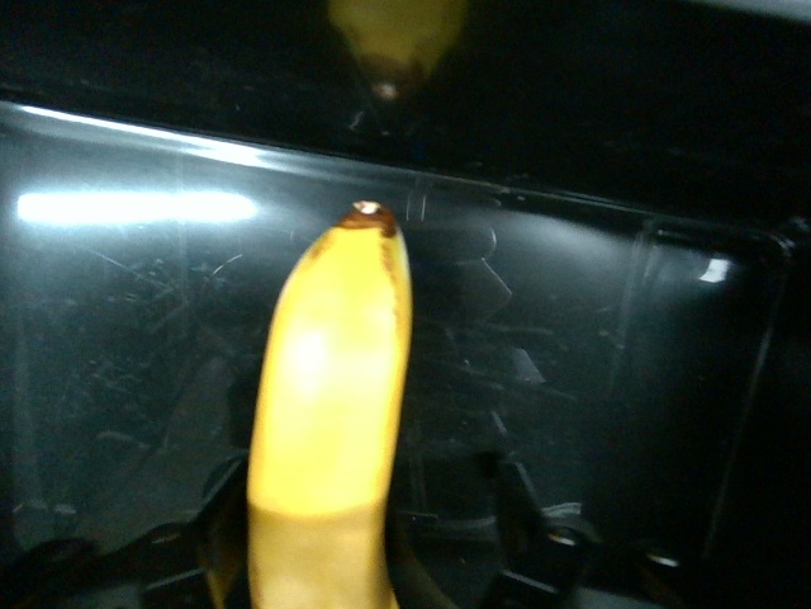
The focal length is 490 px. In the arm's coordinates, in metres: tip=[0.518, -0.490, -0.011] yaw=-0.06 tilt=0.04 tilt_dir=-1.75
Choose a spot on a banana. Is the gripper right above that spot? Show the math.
Banana: pixel (336, 355)
Spot straight below the gripper: (378, 495)
Error right in the image ≈ -0.004 m
Error up in the image ≈ 0.060 m
Image right, in the arm's axes = (cos(yaw), sin(yaw)) = (cos(-0.06), sin(-0.06)) = (0.998, -0.060)
Image up, in the arm's axes = (-sin(yaw), cos(yaw)) = (0.060, 0.998)
Move = error right · image right + error up · image up = -0.004 · (0.998, -0.060) + 0.060 · (0.060, 0.998) = (0.000, 0.060) m
New position = tip + move = (0.518, -0.490) + (0.000, 0.060) = (0.518, -0.430) m
Distance to move = √(0.000² + 0.060²) = 0.060 m
Lined up (within 0.02 m)? 0.060 ≥ 0.02, so no
